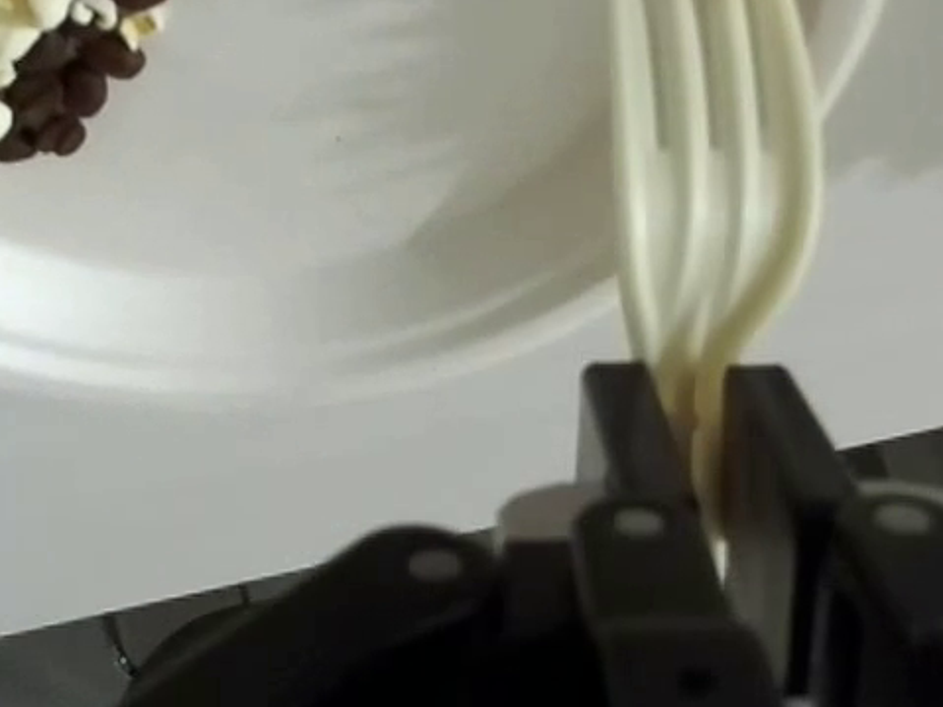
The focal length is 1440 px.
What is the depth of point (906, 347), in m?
0.363
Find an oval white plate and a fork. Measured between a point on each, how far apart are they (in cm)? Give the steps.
Oval white plate: pixel (315, 231), depth ≈ 30.0 cm
Fork: pixel (709, 69), depth ≈ 17.2 cm
Offset in the image plane ≈ 5.9 cm
Depth offset = 30.0 − 17.2 = 12.8 cm
Straight-line distance = √(offset in the image plane² + depth offset²) = √(5.9² + 12.8²) = 14.1 cm
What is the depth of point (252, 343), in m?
0.312
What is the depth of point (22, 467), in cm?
36.6
